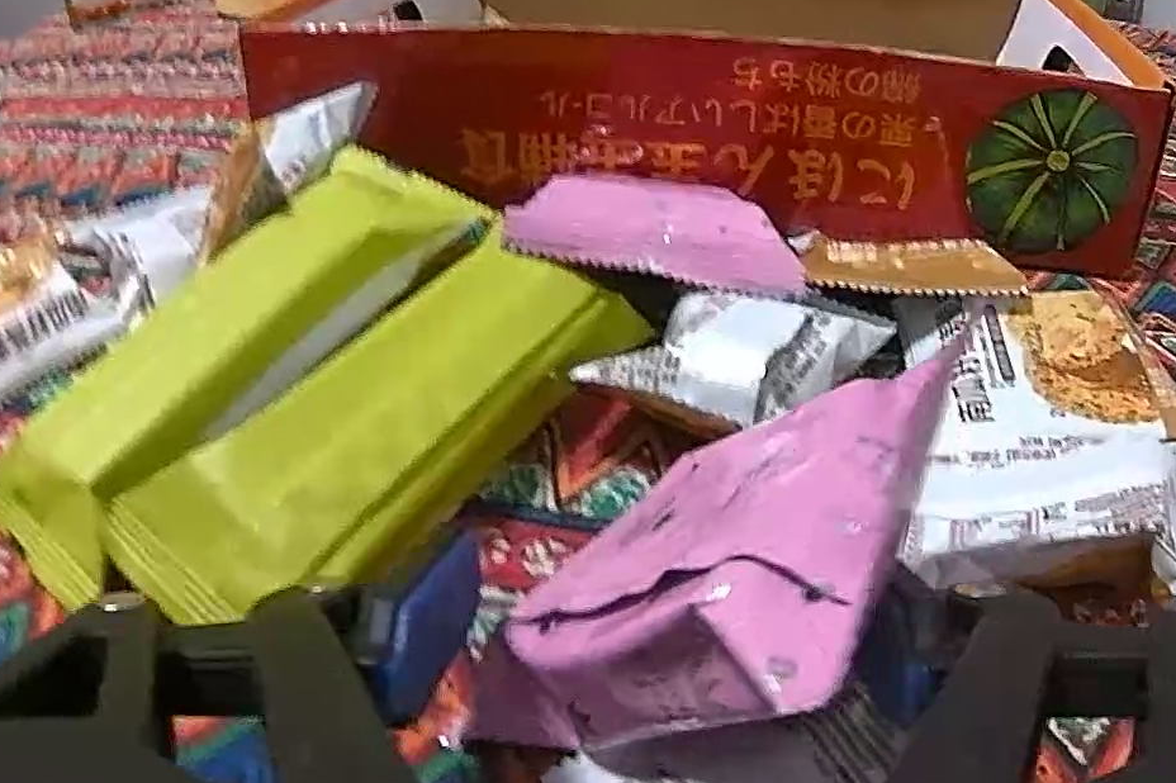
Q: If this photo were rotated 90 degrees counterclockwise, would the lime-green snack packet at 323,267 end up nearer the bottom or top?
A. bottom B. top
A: A
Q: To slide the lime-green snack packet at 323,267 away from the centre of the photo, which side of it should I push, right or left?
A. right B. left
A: A
